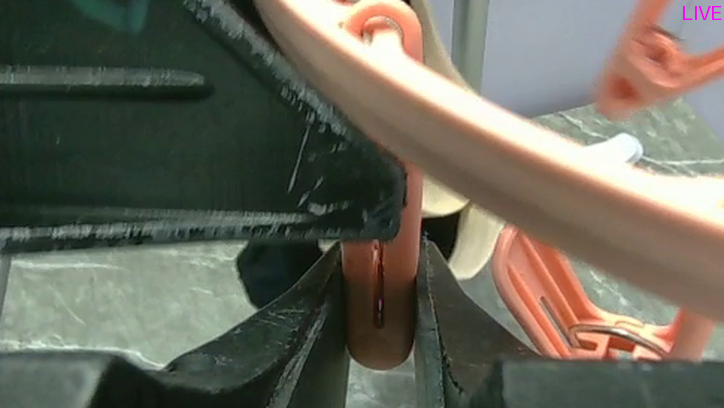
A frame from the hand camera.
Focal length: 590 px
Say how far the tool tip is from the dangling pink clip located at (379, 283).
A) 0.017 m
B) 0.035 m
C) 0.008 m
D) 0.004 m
B) 0.035 m
